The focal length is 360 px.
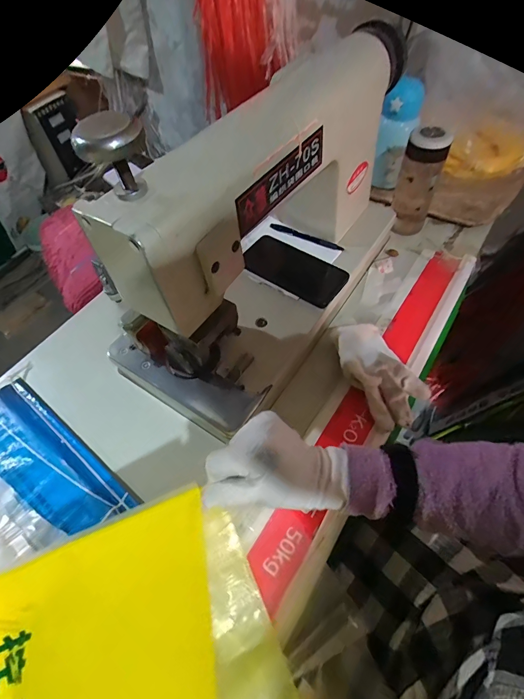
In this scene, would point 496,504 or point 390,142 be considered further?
point 390,142

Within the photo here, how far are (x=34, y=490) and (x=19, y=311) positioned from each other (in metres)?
1.609

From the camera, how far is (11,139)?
4.542ft

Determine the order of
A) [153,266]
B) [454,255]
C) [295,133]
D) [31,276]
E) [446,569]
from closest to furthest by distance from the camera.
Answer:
[153,266]
[295,133]
[446,569]
[454,255]
[31,276]

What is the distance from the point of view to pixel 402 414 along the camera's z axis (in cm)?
47.9

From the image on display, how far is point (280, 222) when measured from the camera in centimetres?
64.9

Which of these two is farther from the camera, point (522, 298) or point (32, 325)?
point (32, 325)

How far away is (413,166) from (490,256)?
589 millimetres

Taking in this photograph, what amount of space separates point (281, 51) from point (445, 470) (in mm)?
1078

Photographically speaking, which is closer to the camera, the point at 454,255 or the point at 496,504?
the point at 496,504

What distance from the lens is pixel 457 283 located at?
0.590m

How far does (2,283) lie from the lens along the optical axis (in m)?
1.647

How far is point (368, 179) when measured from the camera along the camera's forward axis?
61.4cm

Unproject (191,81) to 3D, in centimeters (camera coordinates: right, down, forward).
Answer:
(-24.7, -93.9, 127.3)

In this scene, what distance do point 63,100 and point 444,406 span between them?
1.842m

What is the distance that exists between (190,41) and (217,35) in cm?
37.8

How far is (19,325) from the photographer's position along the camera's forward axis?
1748 mm

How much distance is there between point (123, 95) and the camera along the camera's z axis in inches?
56.51

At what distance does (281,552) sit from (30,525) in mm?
291

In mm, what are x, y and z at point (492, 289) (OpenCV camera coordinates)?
(671, -174, 1054)

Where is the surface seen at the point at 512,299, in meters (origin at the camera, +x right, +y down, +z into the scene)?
(0.710, -0.142, 1.027)

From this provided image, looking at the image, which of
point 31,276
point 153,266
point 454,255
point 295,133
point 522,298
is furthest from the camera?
point 31,276

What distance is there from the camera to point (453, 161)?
0.741 metres
